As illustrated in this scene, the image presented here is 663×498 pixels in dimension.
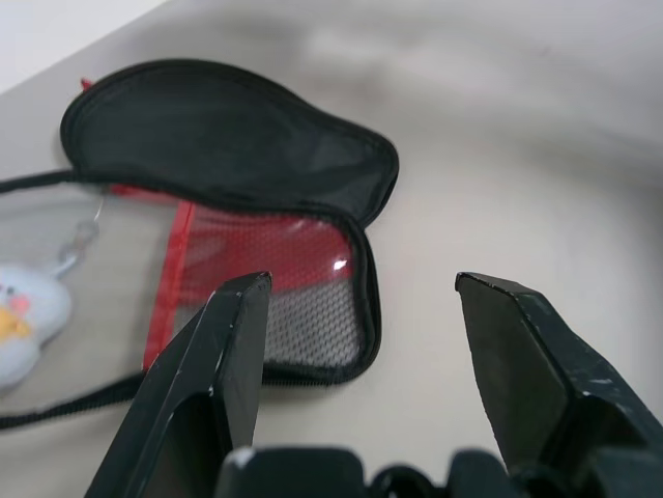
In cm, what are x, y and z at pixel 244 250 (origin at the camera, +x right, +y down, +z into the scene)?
(-4.9, 0.0, 23.2)

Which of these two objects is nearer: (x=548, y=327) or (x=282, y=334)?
(x=548, y=327)

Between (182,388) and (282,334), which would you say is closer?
(182,388)

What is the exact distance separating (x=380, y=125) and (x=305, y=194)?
0.339 ft

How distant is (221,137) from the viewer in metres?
0.312

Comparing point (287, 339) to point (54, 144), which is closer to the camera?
point (287, 339)

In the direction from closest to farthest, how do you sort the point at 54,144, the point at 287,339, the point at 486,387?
1. the point at 486,387
2. the point at 287,339
3. the point at 54,144

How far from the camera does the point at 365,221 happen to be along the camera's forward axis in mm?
265

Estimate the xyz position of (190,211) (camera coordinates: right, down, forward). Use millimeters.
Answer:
(-85, -23, 244)

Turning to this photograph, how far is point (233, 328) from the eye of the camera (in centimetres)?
6.9

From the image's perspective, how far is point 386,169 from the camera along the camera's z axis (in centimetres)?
29.5

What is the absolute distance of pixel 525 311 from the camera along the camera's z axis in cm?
7.3

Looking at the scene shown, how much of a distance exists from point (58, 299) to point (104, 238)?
5.5 centimetres

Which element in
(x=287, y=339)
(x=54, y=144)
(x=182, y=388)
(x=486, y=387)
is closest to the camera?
(x=182, y=388)

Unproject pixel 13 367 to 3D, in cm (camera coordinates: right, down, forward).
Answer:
(-14.7, 5.5, 18.7)

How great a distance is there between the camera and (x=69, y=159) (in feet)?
0.949

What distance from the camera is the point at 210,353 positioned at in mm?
65

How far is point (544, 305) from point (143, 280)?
0.716 feet

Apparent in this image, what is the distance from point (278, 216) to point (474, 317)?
0.555 ft

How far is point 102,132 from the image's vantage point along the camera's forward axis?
310 millimetres

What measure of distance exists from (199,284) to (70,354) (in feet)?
0.243

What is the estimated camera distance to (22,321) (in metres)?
0.190

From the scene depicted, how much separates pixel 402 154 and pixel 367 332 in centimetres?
15.8
